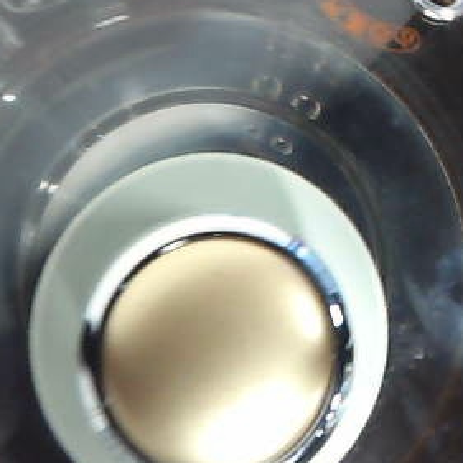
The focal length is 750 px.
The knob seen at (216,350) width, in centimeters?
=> My estimate is 4.0 centimeters.
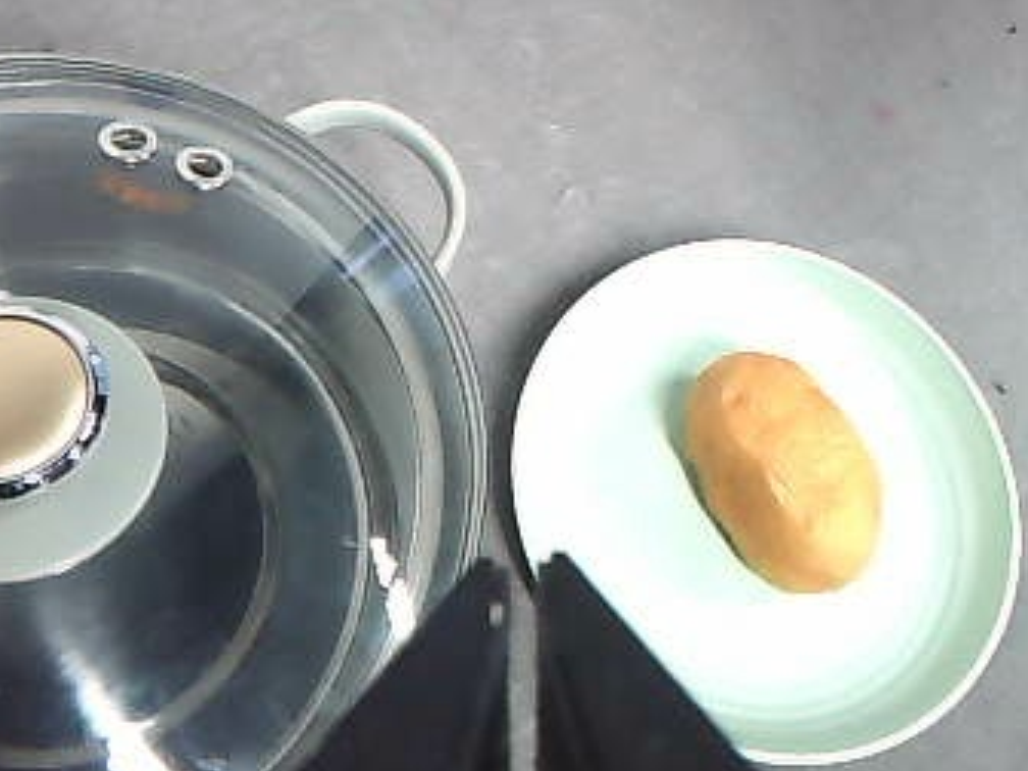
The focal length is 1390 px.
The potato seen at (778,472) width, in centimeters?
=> My estimate is 6.6 centimeters.
